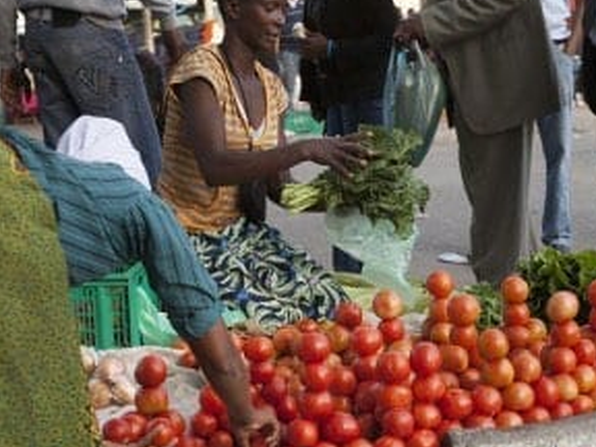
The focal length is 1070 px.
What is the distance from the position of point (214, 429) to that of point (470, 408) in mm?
710

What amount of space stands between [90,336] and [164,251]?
1.83 meters

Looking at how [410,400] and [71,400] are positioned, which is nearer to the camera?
[71,400]

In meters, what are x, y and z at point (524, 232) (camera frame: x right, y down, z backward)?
(0.99, 0.04, -4.63)

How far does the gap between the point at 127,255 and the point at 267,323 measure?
58.3 inches

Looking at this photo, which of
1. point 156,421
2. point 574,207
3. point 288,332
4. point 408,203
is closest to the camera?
point 156,421

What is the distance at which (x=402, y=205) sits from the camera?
4.12 meters

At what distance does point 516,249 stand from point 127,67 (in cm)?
194

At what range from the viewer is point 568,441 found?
2.94 m

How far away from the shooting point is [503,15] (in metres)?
4.27

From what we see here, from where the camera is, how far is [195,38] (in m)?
15.9

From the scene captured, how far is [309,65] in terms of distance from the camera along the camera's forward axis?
17.0ft

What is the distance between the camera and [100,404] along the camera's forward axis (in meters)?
3.48

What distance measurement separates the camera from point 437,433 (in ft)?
9.61

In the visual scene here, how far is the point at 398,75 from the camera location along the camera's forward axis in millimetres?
4503

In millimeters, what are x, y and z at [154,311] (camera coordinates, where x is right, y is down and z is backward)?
(-557, 343, -4280)

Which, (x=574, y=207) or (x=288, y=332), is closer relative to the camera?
(x=288, y=332)

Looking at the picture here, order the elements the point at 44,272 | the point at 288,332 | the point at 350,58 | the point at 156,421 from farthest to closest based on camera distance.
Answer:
1. the point at 350,58
2. the point at 288,332
3. the point at 156,421
4. the point at 44,272

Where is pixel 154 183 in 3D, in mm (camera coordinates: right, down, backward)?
(-628, -178, -4810)

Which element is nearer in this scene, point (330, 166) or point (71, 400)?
point (71, 400)

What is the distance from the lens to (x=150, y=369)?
299 cm

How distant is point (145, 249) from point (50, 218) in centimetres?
27

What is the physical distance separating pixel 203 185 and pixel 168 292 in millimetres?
1571
